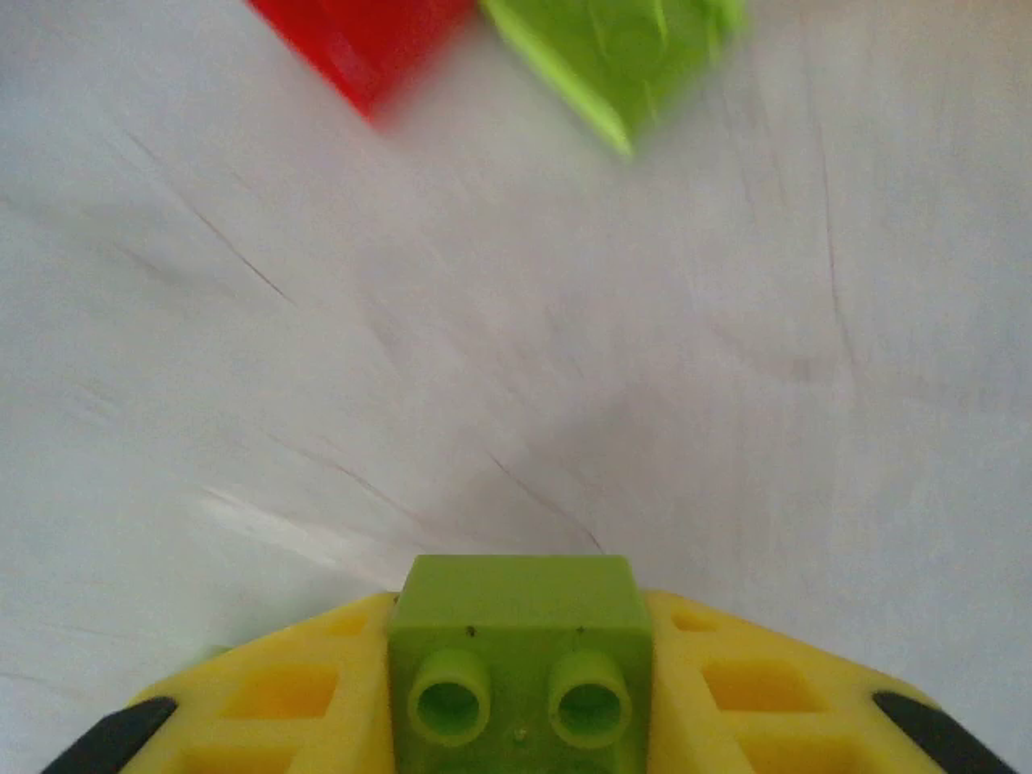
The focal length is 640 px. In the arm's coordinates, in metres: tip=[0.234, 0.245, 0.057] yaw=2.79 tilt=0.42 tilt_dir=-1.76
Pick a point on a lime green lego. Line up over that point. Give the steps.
Lime green lego: pixel (520, 647)
Going straight down, the gripper lands at: (518, 628)
Gap right in the image ≈ 0.001 m
Gap up in the image ≈ 0.006 m (as if seen from straight overhead; perspective puts the point's pixel below the landing spot)
Image right, in the arm's axes = (cos(yaw), sin(yaw)) = (cos(2.79), sin(2.79)) = (-0.939, 0.344)
Image up, in the arm's axes = (-sin(yaw), cos(yaw)) = (-0.344, -0.939)
Move = gap right × image right + gap up × image up = 0.001 × (-0.939, 0.344) + 0.006 × (-0.344, -0.939) = (-0.003, -0.005) m
Target = tip + move = (0.234, 0.245) + (-0.003, -0.005) = (0.231, 0.240) m
Distance to move = √((-0.003)² + (-0.005)²) = 0.006 m
Lined up to begin with (within 0.02 m)? 0.006 < 0.02, so yes
